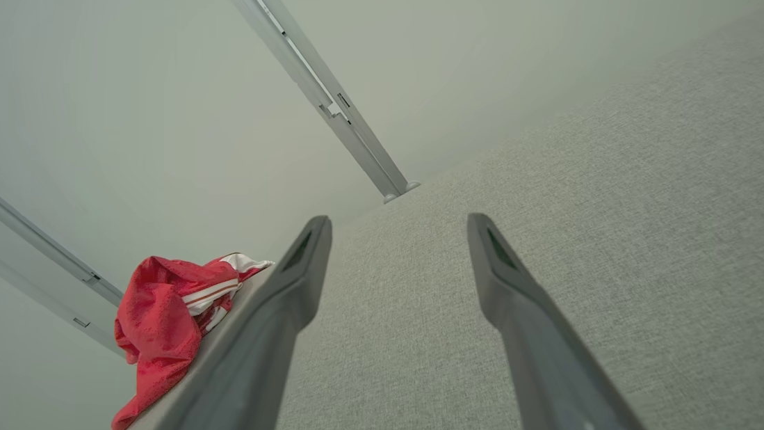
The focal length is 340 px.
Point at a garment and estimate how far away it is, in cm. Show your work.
Position in the image: (174, 305)
Edge pixels: (124, 294), (197, 351)
Apparent size = √((197 - 124)² + (351 - 294)²) = 93 px
Actual size ≈ 12.0 cm
Depth = focal length · actual size / apparent size = 340 · 12.0 / 93 = 43.9 cm
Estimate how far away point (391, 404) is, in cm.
23.9
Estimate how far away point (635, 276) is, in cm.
20.7
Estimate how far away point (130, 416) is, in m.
0.436
